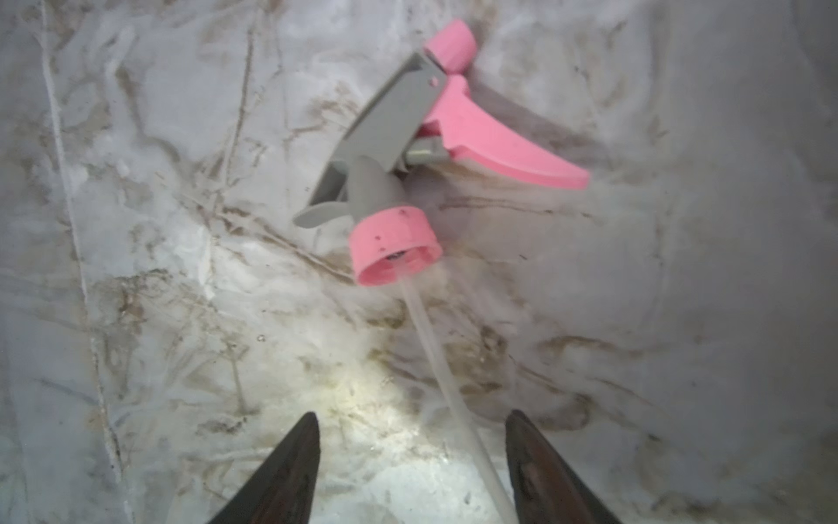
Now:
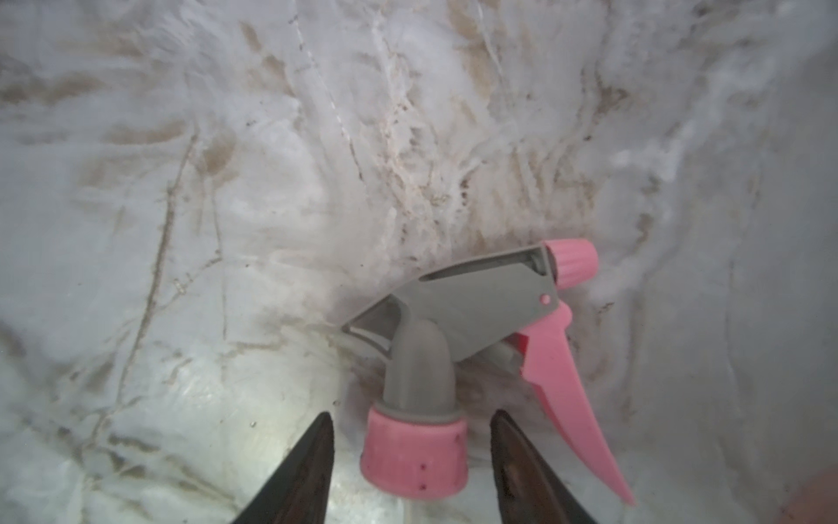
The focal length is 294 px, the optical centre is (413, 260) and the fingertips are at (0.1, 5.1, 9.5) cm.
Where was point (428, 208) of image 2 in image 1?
out of view
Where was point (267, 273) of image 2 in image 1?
[311, 72]
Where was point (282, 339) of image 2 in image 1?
[323, 121]
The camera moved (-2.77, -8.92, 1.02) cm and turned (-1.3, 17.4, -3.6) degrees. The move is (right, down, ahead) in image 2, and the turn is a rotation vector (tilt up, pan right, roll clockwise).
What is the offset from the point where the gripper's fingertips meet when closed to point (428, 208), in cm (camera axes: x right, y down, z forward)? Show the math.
Same point in image 1: out of view, so can't triangulate
Depth ~ 10.3 cm
Right of the camera = (x - centre x) * depth / focal length = (428 - 413) * 10.3 / 294 = 0.5 cm
Down from the camera = (y - centre y) * depth / focal length = (208 - 260) * 10.3 / 294 = -1.8 cm
Offset = (right, down, depth) - fingertips = (0.5, -1.8, 10.3) - (0.1, 5.1, 9.5) = (0.4, -6.9, 0.8) cm
Between the fingers? no
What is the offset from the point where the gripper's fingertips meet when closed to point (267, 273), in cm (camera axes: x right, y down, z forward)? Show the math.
Same point in image 1: (311, 72)
Lens distortion: small
Corrected for the turn = (311, 72) rotated by (1.3, -17.4, 3.6) degrees = (208, 19)
Disparity in y = 19 - 273 = -254 px
Pixels from centre = 19 - 260 = -241 px
Depth = (focal length * move down - pixels from centre * move ahead) / disparity = (294 * (-8.92) - (-241) * 1.02) / (-254) = (-2622.48 - (-245.82)) / (-254) = -2376.66 / (-254) = 9.4 cm
Right of the camera = (x - centre x) * depth / focal length = (267 - 413) * 9.4 / 294 = -4.7 cm
Down from the camera = (y - centre y) * depth / focal length = (273 - 260) * 9.4 / 294 = 0.4 cm
Offset = (right, down, depth) - fingertips = (-4.7, 0.4, 9.4) - (0.1, 5.1, 9.5) = (-4.8, -4.7, -0.1) cm
Between the fingers? no
